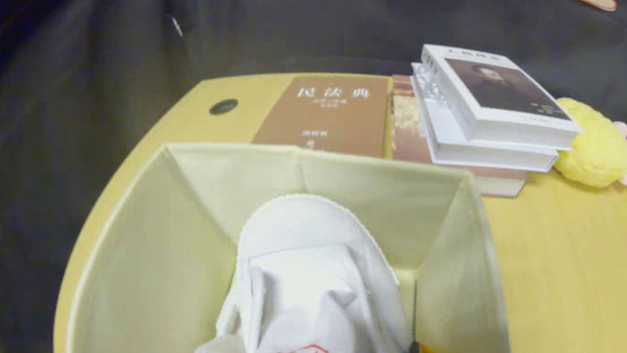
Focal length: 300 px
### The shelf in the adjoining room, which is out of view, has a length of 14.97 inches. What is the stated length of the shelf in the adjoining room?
The stated length of the shelf is 14.97 inches.

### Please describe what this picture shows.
An open, pale-coloured bin holding a white fabric item stands on a wooden table, with several books and a fluffy yellow object behind it and dark material in the background.

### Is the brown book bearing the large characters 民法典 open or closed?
The brown book is closed.

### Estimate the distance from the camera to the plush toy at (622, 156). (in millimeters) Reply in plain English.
Its depth is about 271 mm.

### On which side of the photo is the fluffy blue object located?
Right side, but it is yellow.

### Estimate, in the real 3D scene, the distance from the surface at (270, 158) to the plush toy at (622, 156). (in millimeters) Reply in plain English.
It's about 487 mm.

